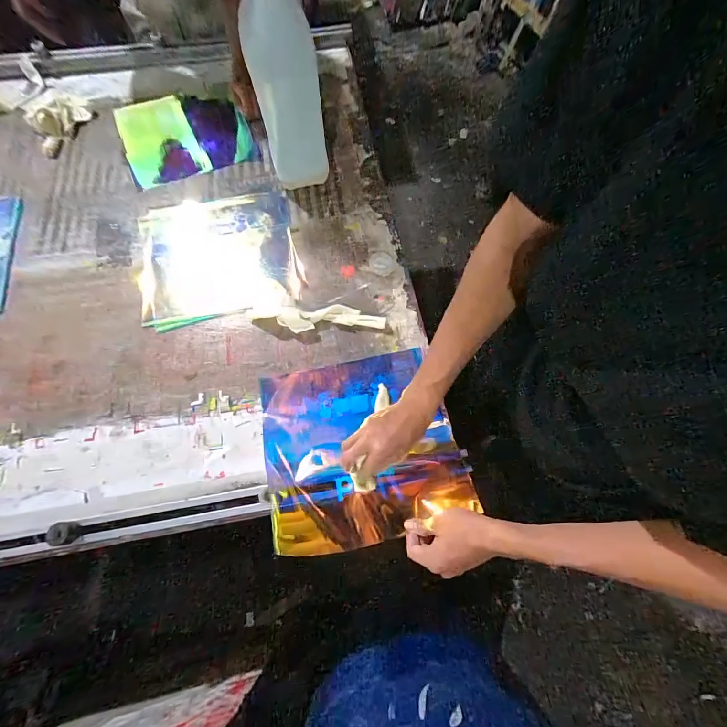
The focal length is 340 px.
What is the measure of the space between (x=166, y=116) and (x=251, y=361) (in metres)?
0.73

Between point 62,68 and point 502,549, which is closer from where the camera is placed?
point 502,549

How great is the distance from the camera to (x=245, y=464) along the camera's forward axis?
22.04 inches

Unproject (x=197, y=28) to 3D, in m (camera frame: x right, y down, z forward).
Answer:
(-0.408, -0.824, 0.847)

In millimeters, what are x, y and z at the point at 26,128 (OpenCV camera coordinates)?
(-796, -554, 814)

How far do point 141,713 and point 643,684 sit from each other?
82.3cm

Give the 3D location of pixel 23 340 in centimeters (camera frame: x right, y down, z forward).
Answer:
(-61.5, -4.2, 62.4)

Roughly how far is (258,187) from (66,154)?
464mm

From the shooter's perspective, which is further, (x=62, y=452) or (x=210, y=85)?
(x=210, y=85)

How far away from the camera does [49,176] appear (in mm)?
779

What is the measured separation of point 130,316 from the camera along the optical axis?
2.137 feet

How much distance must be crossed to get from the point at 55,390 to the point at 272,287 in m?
0.41

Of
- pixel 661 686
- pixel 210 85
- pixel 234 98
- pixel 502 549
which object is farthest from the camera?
pixel 210 85

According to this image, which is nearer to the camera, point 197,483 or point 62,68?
point 197,483

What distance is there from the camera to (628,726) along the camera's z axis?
1.488 feet

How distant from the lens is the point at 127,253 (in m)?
0.71

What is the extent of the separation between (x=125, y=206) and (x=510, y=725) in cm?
114.3

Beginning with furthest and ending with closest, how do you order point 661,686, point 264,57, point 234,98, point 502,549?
point 234,98 → point 264,57 → point 661,686 → point 502,549

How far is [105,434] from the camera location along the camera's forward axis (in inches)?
22.85

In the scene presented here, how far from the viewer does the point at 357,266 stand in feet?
2.30

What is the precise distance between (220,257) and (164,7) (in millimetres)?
771

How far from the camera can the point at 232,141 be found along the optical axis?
36.80 inches

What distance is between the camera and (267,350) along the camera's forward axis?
63.6 centimetres
